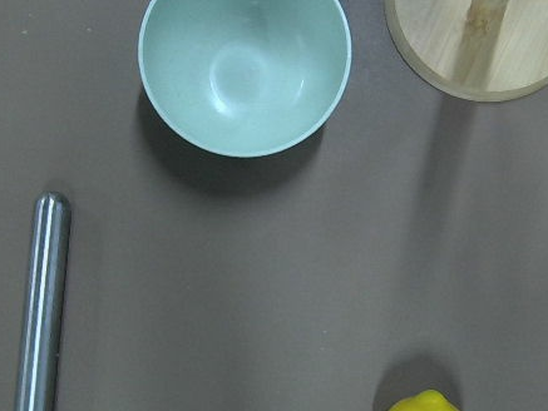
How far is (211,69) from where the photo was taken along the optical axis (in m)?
0.41

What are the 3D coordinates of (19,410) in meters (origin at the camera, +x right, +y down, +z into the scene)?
(-0.172, 0.139, 0.388)

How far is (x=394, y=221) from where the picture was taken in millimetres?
418

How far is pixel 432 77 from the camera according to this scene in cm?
41.9

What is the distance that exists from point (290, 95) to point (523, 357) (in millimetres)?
250

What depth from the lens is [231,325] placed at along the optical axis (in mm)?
412

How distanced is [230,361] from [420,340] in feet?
0.45

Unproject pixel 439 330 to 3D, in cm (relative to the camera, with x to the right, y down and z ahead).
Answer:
(11.8, 8.9, 41.3)

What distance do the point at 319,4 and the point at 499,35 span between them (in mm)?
136

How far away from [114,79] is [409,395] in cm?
31.0

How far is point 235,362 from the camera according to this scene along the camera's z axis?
410 millimetres

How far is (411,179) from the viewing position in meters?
0.42

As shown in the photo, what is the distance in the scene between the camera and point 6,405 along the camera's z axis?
1.334 ft

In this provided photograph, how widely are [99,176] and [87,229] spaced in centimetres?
4.0

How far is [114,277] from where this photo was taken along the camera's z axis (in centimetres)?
41.4

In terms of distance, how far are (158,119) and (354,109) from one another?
14.2 cm

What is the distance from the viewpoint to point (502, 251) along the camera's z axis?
41.7 cm

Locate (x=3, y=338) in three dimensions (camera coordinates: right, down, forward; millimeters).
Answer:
(-192, 95, 409)
